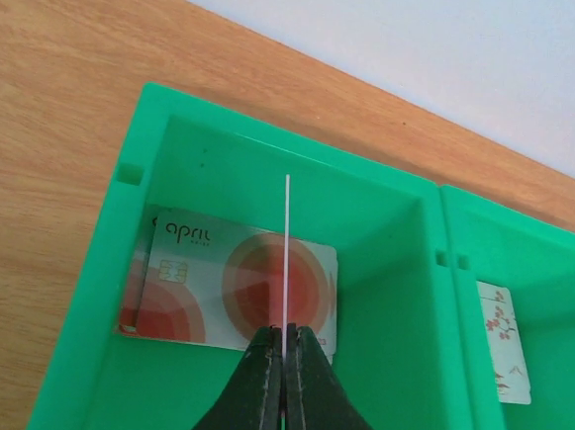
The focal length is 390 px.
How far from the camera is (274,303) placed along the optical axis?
0.177 metres

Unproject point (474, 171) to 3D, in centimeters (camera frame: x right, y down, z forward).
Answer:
(15.4, -3.6, 31.8)

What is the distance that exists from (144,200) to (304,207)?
0.079m

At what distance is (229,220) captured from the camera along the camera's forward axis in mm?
183

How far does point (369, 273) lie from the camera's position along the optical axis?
0.584 feet

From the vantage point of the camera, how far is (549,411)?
0.676 ft

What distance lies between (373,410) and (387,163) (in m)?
0.172

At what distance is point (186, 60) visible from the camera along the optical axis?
236 mm

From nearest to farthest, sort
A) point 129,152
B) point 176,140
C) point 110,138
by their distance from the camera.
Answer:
point 129,152 < point 176,140 < point 110,138

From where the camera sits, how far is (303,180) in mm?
152

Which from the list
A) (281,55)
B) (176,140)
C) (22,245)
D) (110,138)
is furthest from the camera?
(281,55)

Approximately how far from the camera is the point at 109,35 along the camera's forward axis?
0.718ft

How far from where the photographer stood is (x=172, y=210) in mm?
174

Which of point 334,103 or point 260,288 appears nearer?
point 260,288

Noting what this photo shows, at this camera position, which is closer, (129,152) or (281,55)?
(129,152)

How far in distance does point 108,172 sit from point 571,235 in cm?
23.0

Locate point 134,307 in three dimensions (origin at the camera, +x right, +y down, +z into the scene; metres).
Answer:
(-0.061, 0.037, 0.152)

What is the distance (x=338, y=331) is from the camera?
18.8 cm

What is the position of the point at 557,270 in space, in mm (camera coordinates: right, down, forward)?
(146, 30, 210)

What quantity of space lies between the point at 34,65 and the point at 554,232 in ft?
0.889

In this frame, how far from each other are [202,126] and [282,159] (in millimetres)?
31

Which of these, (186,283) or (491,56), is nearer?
(186,283)

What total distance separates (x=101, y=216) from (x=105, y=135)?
110 millimetres
